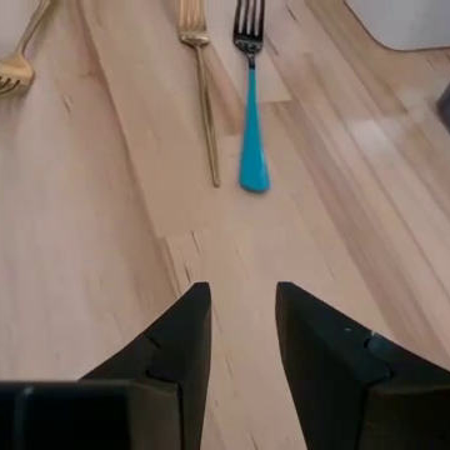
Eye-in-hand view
Operator: Say whether the gold utensil at pixel (9, 80) is left of the gripper.
1: Yes
2: No
Robot: 1
Operator: Could you work out the full three-part move from my fingertips to the gold fork at pixel (193, 31)?
1: left: 3 centimeters, down: 9 centimeters, forward: 27 centimeters
2: left: 3 centimeters, up: 9 centimeters, forward: 27 centimeters
3: right: 3 centimeters, down: 9 centimeters, forward: 27 centimeters
4: right: 3 centimeters, up: 9 centimeters, forward: 27 centimeters
Robot: 2
Operator: how far till the fingertips are even with the blue-handled fork at pixel (248, 24)
1: 14 centimeters
2: 20 centimeters
3: 42 centimeters
4: 29 centimeters
Robot: 4
Operator: Would the gripper still be short of the gold utensil at pixel (9, 80) after advancing 10 centimeters in the direction it points?
1: Yes
2: No
Robot: 1
